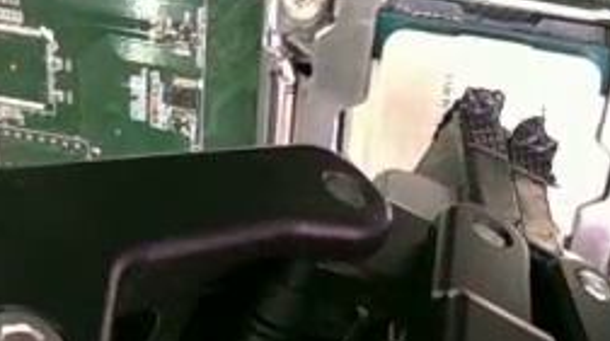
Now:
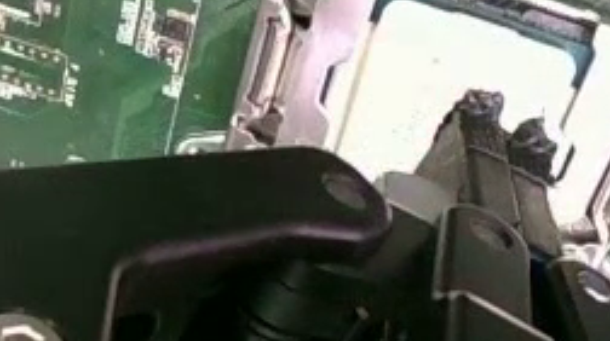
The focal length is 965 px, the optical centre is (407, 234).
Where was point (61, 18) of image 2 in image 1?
[74, 104]
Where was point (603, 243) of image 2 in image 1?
out of view
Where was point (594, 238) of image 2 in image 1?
out of view
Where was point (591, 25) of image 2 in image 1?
out of view
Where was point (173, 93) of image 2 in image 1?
hidden
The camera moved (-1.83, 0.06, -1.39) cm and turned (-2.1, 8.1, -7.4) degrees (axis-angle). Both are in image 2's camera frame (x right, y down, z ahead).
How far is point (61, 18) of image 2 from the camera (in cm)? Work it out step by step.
In image 1: (74, 104)
Lens distortion: small
Corrected for the turn = (74, 104) rotated by (2.1, -8.1, 7.4) degrees = (-66, 5)
Shift in x = -66 - 61 = -127 px
Pixels from centre = -66 - 407 = -473 px
Depth = (focal length * move right - pixels from centre * move ahead) / shift = (965 * (-1.83) - (-473) * (-1.39)) / (-127) = (-1765.95 - 657.47) / (-127) = -2423.42 / (-127) = 19.1 cm
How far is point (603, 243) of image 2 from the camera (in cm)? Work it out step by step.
In image 1: out of view, so can't triangulate
Depth ≈ 20.3 cm
